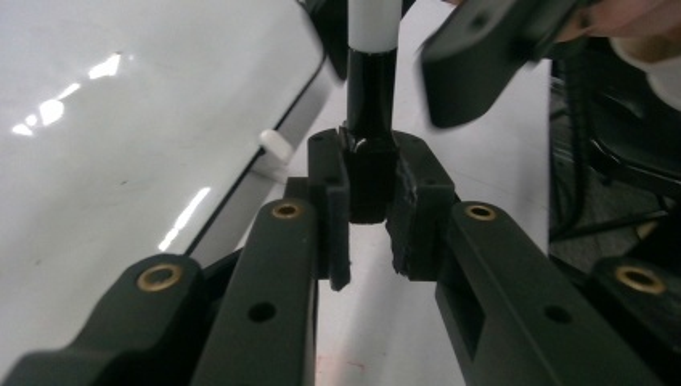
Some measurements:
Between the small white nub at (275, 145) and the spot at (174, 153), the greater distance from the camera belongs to the small white nub at (275, 145).
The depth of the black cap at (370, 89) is 100 mm.
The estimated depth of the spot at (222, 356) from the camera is 47 mm.
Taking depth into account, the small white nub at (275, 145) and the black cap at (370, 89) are 116 mm apart.
